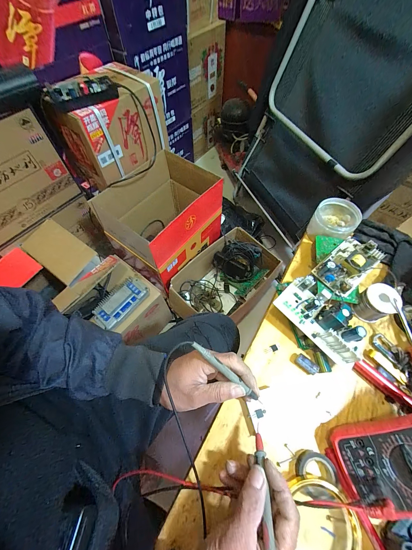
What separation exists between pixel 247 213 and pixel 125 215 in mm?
594

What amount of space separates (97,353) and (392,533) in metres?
0.41

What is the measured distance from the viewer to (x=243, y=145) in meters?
1.08

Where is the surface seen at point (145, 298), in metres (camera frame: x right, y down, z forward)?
(-0.186, 0.073, 0.685)

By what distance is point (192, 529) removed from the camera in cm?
27.5

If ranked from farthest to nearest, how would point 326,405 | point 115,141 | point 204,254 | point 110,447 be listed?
1. point 204,254
2. point 115,141
3. point 110,447
4. point 326,405

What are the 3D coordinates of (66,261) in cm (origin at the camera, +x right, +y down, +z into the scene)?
(-48.5, -4.7, 77.7)

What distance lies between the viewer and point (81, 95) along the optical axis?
0.60m

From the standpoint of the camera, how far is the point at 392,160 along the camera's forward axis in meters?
0.54

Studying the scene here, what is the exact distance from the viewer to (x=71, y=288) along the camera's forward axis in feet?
2.31

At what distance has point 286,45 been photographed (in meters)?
0.72

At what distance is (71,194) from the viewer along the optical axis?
0.84 m

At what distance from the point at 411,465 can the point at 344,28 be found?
1.05 m

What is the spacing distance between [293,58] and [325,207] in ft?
2.08

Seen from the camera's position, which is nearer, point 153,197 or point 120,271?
point 120,271

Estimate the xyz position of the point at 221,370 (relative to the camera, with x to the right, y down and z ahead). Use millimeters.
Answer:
(19, 123, 288)

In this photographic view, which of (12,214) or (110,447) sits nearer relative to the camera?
(110,447)

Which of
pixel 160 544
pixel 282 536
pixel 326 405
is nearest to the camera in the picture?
pixel 282 536

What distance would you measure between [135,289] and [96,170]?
1.448 feet

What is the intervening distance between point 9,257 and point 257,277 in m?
0.91

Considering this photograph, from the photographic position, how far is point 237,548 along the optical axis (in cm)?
20.7

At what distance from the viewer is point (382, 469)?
0.858ft

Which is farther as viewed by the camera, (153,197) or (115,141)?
(153,197)
